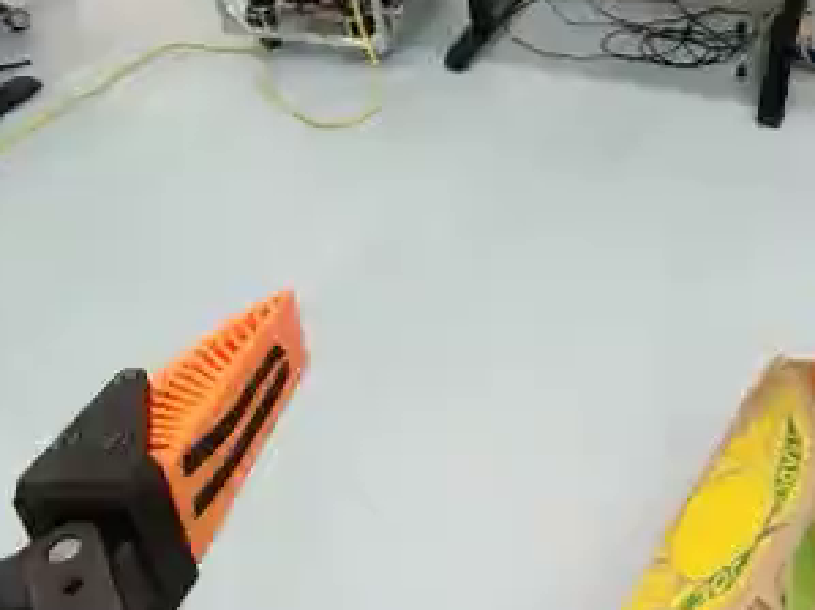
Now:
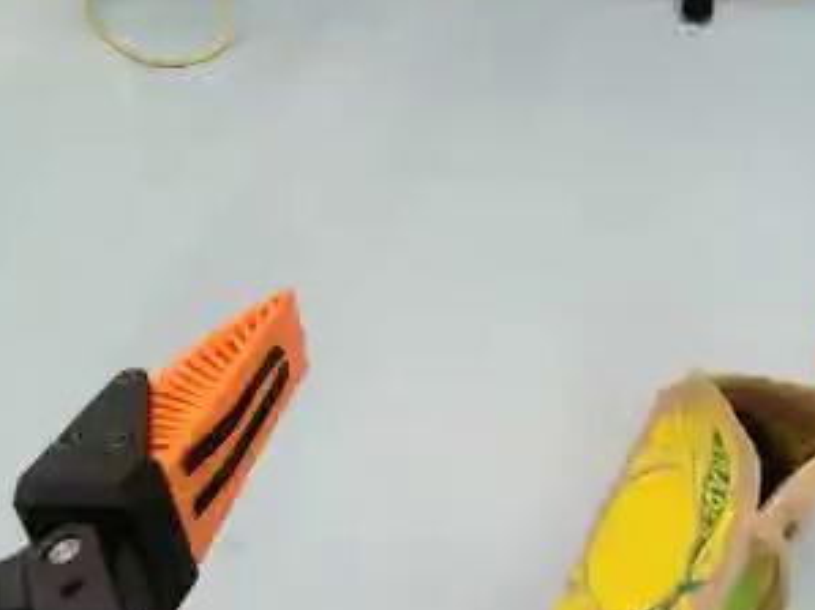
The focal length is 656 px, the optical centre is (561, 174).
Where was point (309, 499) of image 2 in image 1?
[424, 473]
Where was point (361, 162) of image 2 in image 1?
[478, 212]
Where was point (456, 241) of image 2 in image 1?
[556, 281]
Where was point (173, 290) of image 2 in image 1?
[320, 296]
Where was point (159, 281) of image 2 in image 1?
[309, 288]
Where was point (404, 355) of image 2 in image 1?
[509, 367]
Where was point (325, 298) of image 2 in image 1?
[445, 315]
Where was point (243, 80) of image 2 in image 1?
[385, 141]
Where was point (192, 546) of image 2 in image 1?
on the gripper
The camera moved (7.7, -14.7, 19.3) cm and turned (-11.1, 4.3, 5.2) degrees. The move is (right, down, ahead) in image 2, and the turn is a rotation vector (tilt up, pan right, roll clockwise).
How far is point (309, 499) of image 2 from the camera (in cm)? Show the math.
Match in image 1: (424, 473)
Lens distortion: small
With the camera's turn undone = (424, 473) rotated by (11.1, -4.3, -5.2) degrees = (404, 346)
Shift in y = 346 - 499 = -153 px
Pixels from centre = 346 - 174 = 172 px
Depth = (focal length * move down - pixels from centre * move ahead) / shift = (656 * (-14.7) - 172 * 19.3) / (-153) = (-9643.2 - 3319.6) / (-153) = -12962.8 / (-153) = 84.7 cm
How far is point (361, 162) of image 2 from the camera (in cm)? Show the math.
Match in image 1: (478, 212)
Lens distortion: small
With the camera's turn undone = (478, 212) rotated by (11.1, -4.3, -5.2) degrees = (425, 94)
Shift in y = 94 - 162 = -68 px
Pixels from centre = 94 - 174 = -80 px
Depth = (focal length * move down - pixels from centre * move ahead) / shift = (656 * (-14.7) - (-80) * 19.3) / (-68) = (-9643.2 - (-1544)) / (-68) = -8099.2 / (-68) = 119.1 cm
